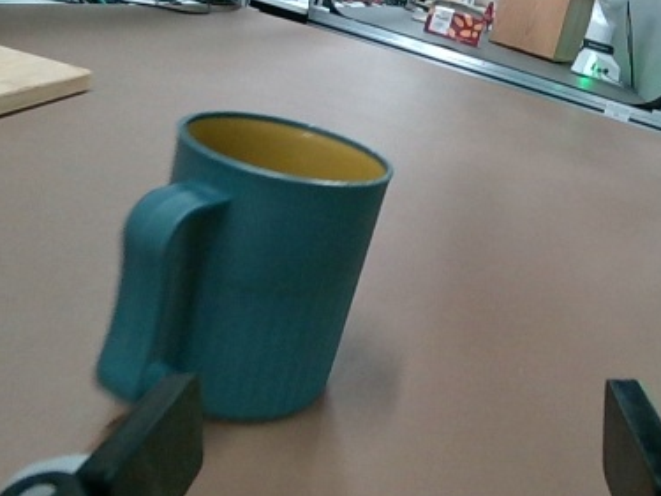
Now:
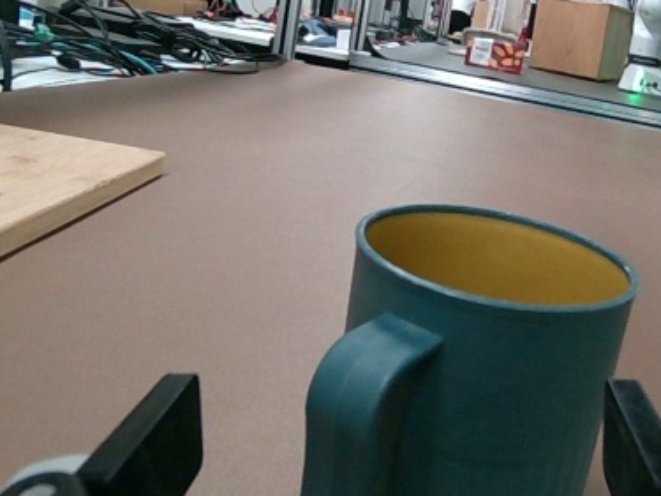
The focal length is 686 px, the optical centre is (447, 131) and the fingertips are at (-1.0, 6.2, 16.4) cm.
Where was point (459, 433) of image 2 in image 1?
[240, 267]
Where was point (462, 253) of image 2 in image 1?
[261, 145]
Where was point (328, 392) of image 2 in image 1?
[139, 224]
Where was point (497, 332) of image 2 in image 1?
[272, 196]
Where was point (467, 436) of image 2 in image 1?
[246, 270]
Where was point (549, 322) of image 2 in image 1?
[312, 191]
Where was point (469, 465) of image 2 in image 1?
[246, 290]
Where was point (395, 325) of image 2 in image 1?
[197, 187]
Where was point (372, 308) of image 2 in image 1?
[184, 176]
